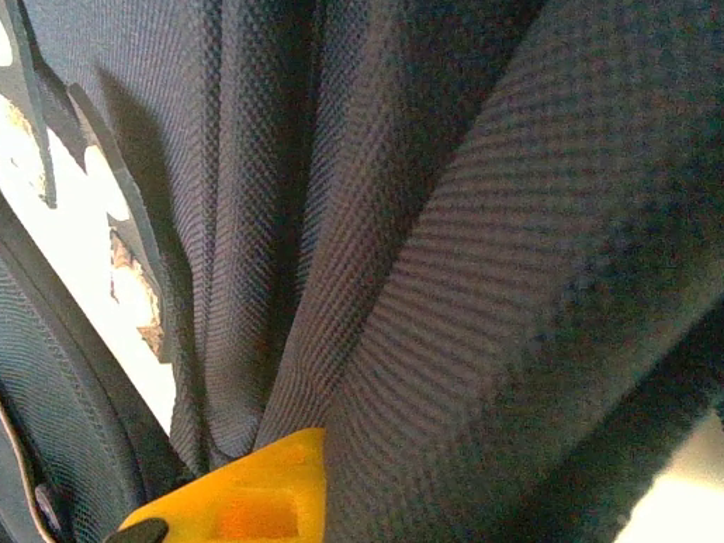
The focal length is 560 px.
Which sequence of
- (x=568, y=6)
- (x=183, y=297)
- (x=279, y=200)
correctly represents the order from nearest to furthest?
(x=568, y=6) < (x=279, y=200) < (x=183, y=297)

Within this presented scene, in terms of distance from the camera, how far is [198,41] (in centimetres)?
8.6

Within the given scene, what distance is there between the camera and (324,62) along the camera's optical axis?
0.281 ft

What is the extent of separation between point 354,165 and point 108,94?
74mm

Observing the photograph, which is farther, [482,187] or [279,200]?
[279,200]

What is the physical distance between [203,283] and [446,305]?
67mm

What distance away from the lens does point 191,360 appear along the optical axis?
0.130 meters

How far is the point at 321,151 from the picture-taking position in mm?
93

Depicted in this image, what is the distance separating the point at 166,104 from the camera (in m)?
0.103

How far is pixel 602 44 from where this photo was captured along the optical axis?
0.164 ft

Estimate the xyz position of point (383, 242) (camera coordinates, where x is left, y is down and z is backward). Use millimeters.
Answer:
(-3, -4, -80)

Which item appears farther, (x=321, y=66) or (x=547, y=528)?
(x=321, y=66)

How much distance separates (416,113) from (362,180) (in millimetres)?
12

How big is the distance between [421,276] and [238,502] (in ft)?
0.119

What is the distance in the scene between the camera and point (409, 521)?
0.204ft

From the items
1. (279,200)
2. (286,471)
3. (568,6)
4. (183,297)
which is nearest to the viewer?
(568,6)

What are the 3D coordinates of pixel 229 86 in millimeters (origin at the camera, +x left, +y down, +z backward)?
(21, -29, -86)

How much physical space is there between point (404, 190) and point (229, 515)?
47 millimetres

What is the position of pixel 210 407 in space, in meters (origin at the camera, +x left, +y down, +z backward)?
(0.036, 0.032, -0.130)

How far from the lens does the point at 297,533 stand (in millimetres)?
64

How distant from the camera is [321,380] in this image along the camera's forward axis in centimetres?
9.4

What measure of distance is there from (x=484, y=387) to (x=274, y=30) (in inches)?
2.37

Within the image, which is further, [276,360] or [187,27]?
[276,360]
